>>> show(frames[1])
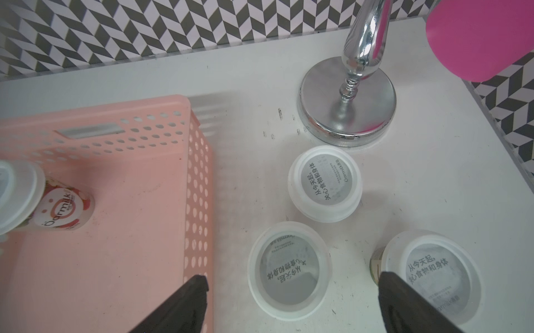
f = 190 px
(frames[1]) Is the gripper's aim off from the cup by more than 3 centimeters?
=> yes
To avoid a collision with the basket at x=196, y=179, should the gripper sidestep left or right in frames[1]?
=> right
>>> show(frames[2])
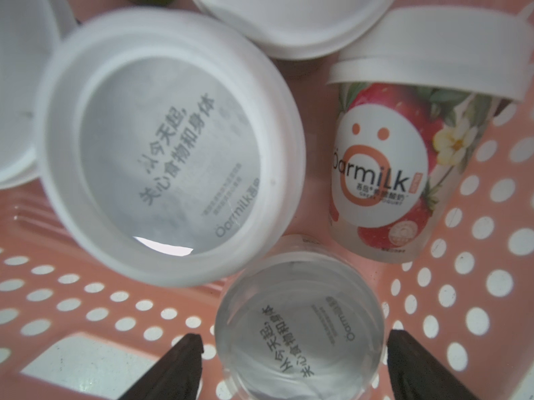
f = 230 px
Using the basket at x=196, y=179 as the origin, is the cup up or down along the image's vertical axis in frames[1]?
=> down
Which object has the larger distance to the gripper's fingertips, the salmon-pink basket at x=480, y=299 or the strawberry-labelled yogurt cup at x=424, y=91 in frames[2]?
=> the strawberry-labelled yogurt cup
